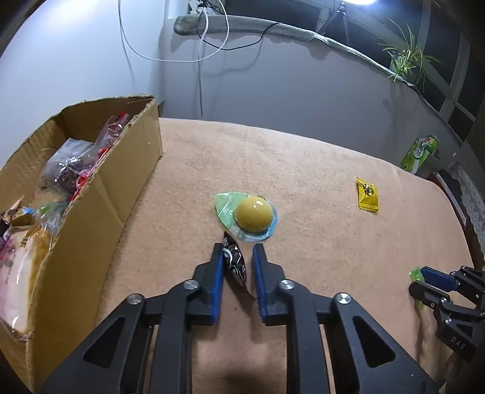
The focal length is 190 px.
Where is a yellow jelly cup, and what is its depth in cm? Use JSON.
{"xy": [253, 217], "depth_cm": 12.9}
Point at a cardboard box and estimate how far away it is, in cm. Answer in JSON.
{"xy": [100, 194], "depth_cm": 8.1}
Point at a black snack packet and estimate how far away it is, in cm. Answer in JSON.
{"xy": [235, 265], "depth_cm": 10.8}
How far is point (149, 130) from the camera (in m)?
0.133
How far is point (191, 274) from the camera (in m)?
0.111
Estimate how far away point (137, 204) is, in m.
0.137
